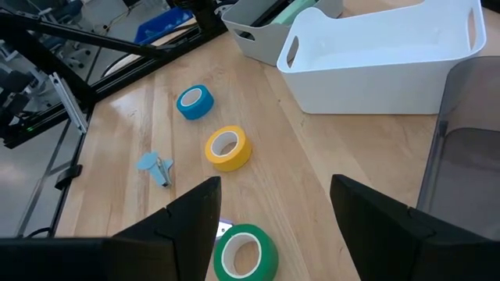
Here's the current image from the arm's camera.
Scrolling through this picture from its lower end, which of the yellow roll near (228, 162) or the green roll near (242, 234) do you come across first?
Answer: The green roll
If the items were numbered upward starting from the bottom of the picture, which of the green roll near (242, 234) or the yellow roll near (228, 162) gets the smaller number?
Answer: The green roll
